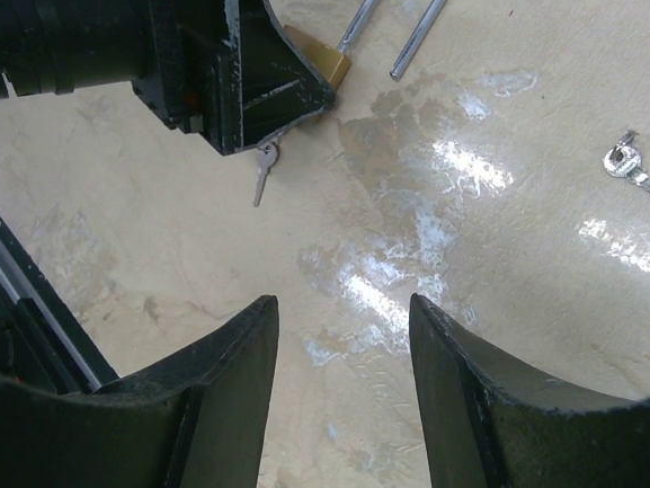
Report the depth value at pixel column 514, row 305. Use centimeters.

It's 21.4 cm away.

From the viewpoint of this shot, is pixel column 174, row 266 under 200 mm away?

No

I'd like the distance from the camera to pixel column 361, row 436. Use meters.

I'd say 0.252 m.

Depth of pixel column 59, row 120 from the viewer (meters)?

About 0.465 m.

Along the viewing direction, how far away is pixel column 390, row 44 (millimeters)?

265 mm, roughly.

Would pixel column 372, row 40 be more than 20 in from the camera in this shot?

No

